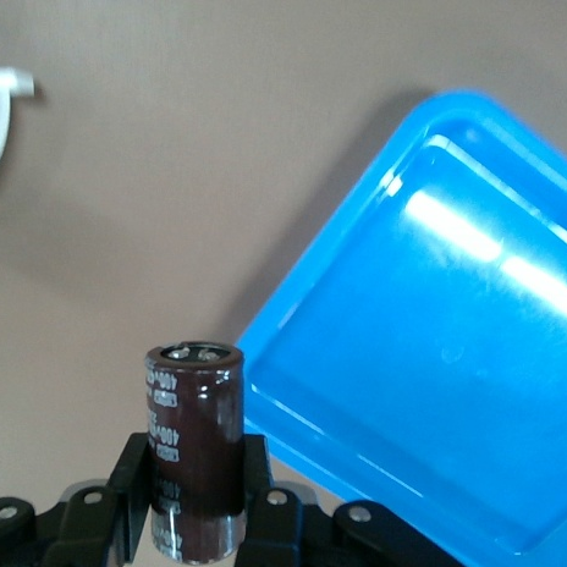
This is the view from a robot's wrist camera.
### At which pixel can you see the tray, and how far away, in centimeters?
(346, 317), 33.4cm

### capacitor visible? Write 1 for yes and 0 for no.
1

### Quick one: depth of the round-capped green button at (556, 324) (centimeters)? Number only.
not in view

